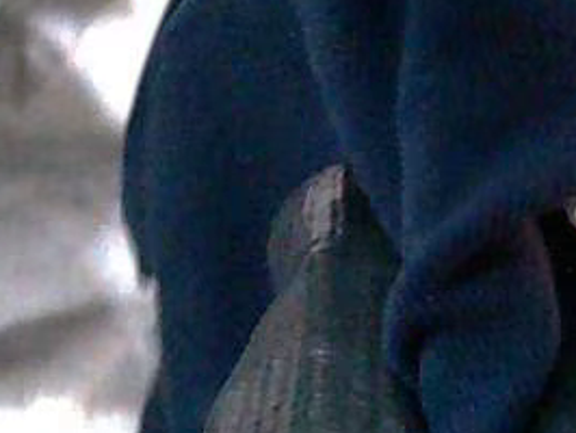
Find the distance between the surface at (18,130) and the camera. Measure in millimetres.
Seen from the camera, the surface at (18,130) lies at a depth of 1049 mm.
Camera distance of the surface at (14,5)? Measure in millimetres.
The camera sees the surface at (14,5) at a depth of 1130 mm.
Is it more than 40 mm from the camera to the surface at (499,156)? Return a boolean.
True
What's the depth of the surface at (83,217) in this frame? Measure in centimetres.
The surface at (83,217) lies at roughly 101.3 cm from the camera.
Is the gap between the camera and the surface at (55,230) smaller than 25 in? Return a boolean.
False
